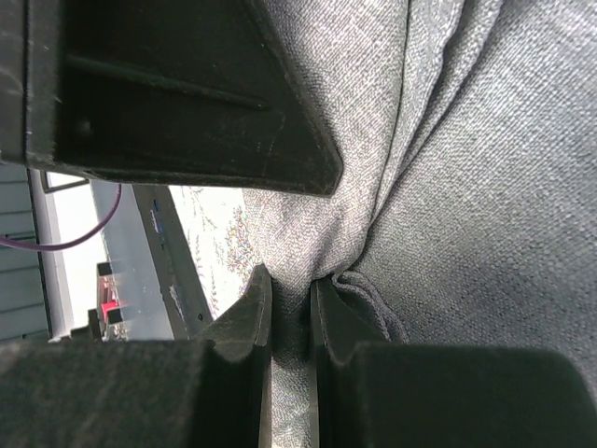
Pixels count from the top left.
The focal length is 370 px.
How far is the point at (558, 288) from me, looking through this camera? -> about 3.3in
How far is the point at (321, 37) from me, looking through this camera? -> about 4.3in
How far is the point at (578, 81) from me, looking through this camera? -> about 3.0in
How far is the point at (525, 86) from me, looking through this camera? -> about 3.3in
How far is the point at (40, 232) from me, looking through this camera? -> about 93.8in
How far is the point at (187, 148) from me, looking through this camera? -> about 3.8in
